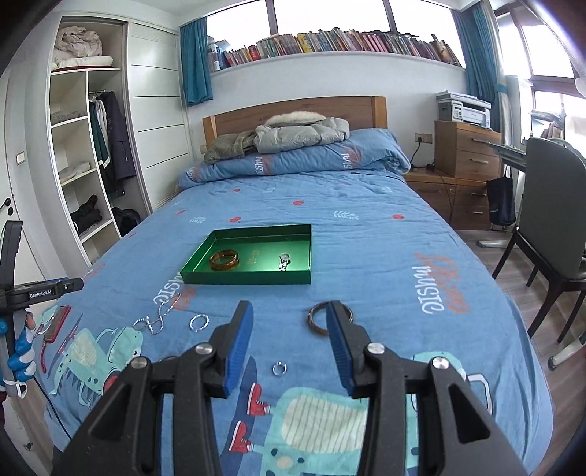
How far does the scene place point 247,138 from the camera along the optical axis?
139.0 centimetres

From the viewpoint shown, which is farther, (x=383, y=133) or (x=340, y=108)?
(x=340, y=108)

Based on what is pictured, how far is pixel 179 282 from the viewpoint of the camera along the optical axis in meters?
0.495

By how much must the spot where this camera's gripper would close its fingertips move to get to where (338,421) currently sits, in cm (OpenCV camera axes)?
(5.9, 18.1, 8.3)

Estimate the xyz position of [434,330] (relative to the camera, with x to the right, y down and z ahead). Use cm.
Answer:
(23.9, 13.7, 29.6)

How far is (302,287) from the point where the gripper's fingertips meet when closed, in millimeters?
318

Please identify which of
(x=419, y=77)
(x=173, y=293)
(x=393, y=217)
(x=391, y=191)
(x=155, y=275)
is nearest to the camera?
(x=173, y=293)

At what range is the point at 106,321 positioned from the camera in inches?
15.47

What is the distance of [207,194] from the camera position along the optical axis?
1.198m

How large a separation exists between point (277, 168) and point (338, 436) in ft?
4.403

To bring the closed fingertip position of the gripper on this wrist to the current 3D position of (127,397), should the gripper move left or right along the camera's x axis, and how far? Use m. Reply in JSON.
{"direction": "left", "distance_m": 0.057}

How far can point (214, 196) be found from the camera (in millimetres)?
1127

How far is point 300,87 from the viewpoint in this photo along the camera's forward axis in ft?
4.876

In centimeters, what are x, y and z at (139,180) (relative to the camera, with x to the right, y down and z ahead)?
(-112.2, -49.5, 135.6)

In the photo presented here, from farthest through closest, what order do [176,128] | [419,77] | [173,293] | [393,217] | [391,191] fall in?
[176,128], [419,77], [391,191], [393,217], [173,293]

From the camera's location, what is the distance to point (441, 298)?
0.350 metres

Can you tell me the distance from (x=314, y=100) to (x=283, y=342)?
1751mm

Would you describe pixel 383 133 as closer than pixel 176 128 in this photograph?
Yes

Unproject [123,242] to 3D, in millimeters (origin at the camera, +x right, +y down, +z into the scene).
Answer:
(-732, -16, 796)

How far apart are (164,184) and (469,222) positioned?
250.4cm

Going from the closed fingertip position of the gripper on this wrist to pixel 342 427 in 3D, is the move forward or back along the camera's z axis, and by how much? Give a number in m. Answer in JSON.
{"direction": "forward", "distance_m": 0.075}

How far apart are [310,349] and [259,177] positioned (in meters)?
1.248

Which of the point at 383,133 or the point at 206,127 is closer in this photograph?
the point at 383,133

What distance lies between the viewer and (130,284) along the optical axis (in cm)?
51.3

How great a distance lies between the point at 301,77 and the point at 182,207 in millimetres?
1387

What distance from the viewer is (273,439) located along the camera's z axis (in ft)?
0.652

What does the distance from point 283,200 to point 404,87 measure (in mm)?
1511
